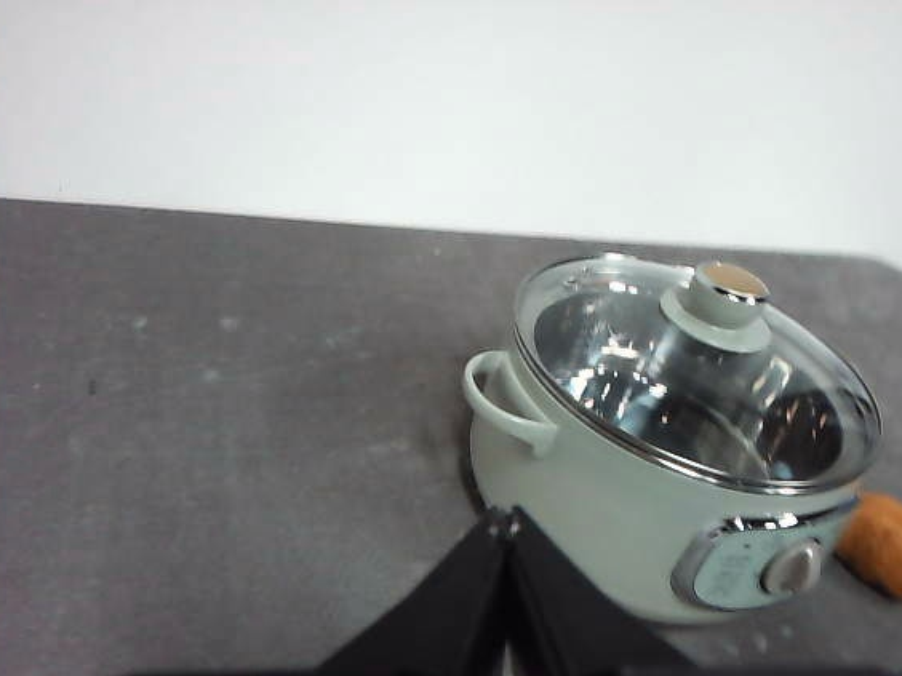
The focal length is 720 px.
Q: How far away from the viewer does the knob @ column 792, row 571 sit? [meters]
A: 0.395
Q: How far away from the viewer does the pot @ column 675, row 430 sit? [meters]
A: 0.559
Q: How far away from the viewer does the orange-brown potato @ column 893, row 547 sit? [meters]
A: 0.505
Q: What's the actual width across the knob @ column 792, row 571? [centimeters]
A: 3.0
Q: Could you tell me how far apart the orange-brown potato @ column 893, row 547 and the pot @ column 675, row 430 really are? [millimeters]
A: 166
